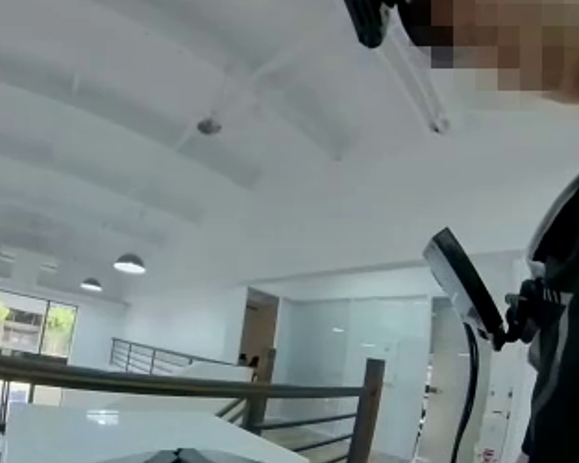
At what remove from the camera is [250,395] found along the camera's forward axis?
1.331 metres

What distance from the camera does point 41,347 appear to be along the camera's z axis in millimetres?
4361

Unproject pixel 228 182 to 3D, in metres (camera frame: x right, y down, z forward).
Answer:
(-0.964, -0.832, 4.713)

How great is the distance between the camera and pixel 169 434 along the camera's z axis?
40.2cm

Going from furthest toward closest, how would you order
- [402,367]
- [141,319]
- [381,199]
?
1. [141,319]
2. [402,367]
3. [381,199]

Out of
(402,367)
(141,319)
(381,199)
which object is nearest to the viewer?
(381,199)

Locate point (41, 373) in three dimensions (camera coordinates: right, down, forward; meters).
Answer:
(-0.886, 0.490, 0.660)

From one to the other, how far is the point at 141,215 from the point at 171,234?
0.891 m

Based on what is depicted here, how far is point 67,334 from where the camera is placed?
492.6 cm

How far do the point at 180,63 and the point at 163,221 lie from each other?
3478 millimetres

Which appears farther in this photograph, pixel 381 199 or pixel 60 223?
pixel 60 223

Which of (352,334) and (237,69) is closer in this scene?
(237,69)

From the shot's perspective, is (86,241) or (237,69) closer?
(237,69)

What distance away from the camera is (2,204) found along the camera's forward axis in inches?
150.49

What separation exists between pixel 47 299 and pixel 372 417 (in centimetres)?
691.7

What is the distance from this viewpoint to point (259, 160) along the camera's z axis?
427.5cm

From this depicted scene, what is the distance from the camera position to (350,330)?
17.018 feet

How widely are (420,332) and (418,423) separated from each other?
1.427 metres

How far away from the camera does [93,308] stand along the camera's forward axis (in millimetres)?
5510

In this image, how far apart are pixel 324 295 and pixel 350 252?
89.76 inches

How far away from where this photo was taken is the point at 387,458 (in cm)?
379.5

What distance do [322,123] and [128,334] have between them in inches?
252.86

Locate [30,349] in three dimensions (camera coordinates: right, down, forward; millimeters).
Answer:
(-5836, 2472, 4183)
